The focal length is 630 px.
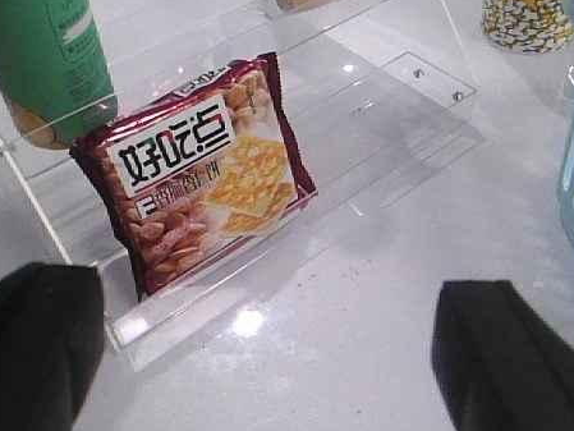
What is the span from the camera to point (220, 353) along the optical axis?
16.12 inches

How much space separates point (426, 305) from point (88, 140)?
9.52 inches

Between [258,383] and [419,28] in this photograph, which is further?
[419,28]

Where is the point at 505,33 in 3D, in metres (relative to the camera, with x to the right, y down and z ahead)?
(0.209, -0.174, 0.594)

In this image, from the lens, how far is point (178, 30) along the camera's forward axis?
25.48 inches

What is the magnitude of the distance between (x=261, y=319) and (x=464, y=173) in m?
0.205

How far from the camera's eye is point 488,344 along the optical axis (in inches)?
3.59

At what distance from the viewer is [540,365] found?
3.43 inches

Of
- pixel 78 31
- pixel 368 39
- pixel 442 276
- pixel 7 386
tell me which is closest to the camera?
pixel 7 386

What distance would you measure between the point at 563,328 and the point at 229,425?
0.716 feet

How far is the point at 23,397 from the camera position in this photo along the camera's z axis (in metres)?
0.076

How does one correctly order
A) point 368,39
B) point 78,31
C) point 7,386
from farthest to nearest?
point 368,39
point 78,31
point 7,386

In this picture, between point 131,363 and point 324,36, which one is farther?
point 324,36

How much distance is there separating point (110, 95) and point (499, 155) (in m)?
0.313

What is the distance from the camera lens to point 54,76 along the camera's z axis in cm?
35.4

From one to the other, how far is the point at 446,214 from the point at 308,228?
0.344ft

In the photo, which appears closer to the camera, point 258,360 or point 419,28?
point 258,360

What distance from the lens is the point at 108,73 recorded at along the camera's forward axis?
391 mm

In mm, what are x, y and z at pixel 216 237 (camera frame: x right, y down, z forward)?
(-47, 15, 424)

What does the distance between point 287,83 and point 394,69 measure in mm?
105

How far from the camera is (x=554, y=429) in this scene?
76 mm

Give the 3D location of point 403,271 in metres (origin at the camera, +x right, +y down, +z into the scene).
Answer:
(0.081, 0.039, 0.445)

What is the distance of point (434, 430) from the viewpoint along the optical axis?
373 millimetres
